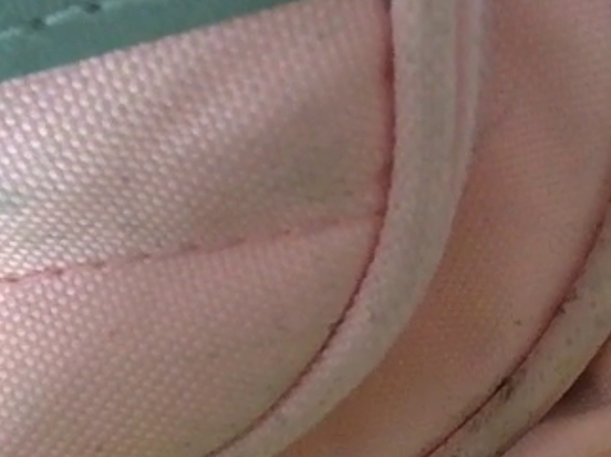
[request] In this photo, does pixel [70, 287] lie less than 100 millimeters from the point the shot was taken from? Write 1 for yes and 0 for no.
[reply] 1
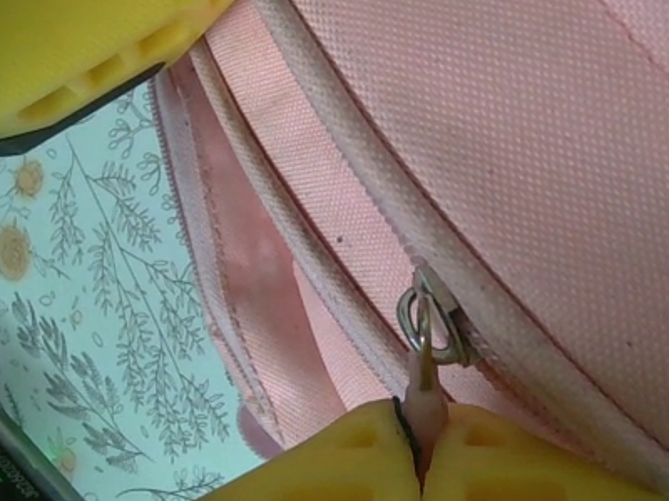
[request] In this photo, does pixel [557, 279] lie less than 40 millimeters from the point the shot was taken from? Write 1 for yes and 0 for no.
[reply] 0
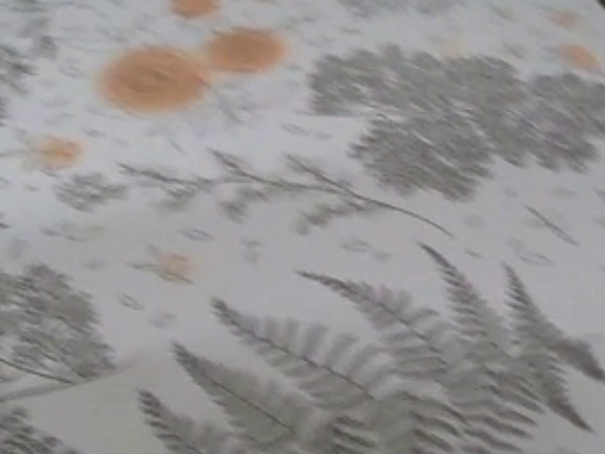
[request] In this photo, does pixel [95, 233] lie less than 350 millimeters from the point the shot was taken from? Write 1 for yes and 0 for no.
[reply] 1
